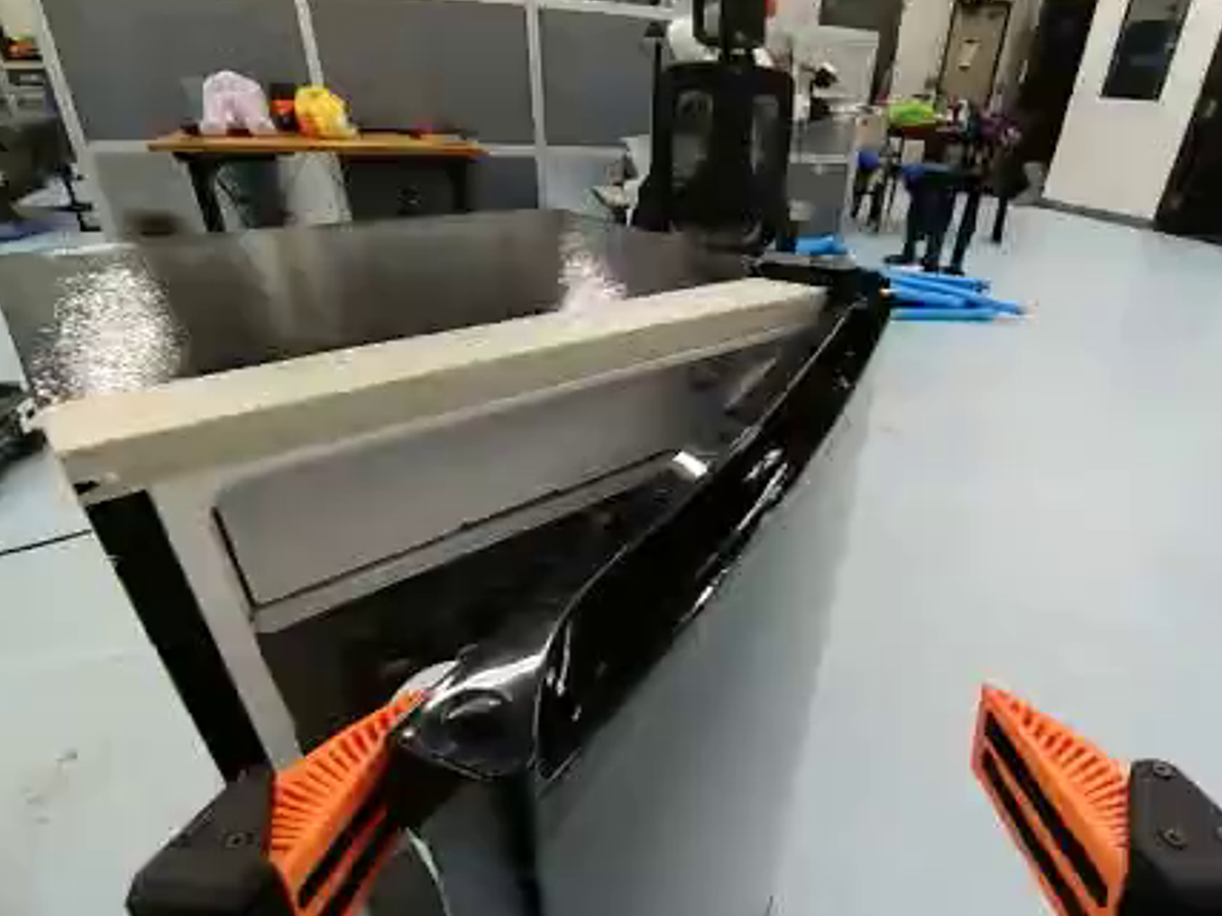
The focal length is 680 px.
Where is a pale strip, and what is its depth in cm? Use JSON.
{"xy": [402, 396], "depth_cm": 29.3}
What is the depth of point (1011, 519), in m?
1.816
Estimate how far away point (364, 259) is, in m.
0.442
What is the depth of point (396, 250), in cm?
46.8
